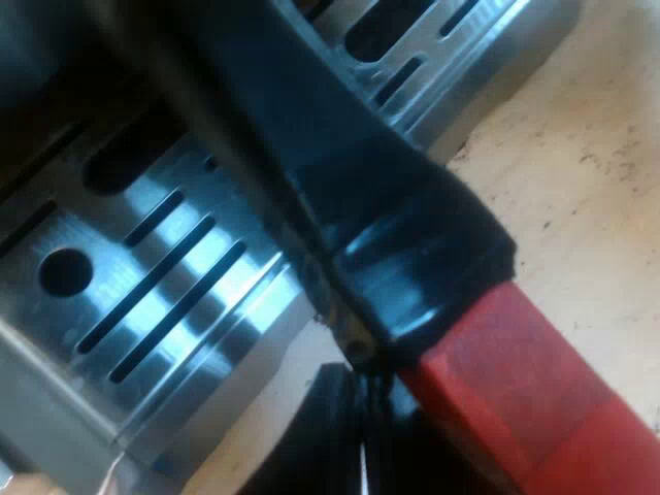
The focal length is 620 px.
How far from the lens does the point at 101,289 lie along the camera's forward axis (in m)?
0.23

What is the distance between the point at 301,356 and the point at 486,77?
0.15 meters

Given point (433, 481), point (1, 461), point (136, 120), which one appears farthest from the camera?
point (136, 120)

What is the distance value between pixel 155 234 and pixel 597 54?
0.27 m

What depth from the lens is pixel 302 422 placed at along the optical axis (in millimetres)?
92

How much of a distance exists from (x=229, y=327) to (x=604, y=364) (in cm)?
18.2

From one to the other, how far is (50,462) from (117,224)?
0.09 metres

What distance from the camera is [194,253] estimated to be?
0.24m

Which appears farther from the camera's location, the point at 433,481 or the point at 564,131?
the point at 564,131

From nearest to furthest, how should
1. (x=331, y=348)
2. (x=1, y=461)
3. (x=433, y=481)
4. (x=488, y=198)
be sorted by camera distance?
(x=433, y=481) → (x=1, y=461) → (x=331, y=348) → (x=488, y=198)

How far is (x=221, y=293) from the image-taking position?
0.762 ft

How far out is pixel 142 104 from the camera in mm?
254

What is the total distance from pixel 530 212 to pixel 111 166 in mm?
202

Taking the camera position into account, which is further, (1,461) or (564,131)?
(564,131)

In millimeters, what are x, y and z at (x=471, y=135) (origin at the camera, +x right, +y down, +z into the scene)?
(71, -68, 334)

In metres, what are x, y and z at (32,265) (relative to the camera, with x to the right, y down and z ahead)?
(-0.110, 0.001, 0.227)

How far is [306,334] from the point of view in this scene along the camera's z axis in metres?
0.29

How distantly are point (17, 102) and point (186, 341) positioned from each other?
0.11m

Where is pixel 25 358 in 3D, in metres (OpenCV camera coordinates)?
(-0.107, 0.033, 0.217)

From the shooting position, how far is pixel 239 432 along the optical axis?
0.889 feet

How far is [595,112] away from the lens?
347mm

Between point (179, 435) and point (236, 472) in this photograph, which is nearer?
point (179, 435)

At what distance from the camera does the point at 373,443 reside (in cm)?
9.1
